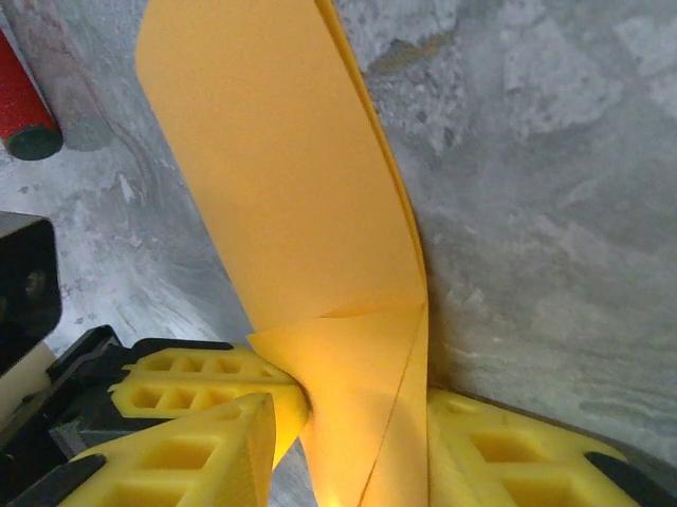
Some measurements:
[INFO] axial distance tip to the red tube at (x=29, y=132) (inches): 9.8
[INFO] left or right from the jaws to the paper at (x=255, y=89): left
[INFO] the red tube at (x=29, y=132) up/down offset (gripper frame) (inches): 0.9 up
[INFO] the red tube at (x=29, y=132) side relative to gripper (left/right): left
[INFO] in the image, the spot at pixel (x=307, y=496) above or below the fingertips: below
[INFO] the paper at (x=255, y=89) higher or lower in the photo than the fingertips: higher
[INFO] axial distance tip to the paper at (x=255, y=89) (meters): 0.047
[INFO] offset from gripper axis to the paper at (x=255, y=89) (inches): 0.9 left, then 2.6 up
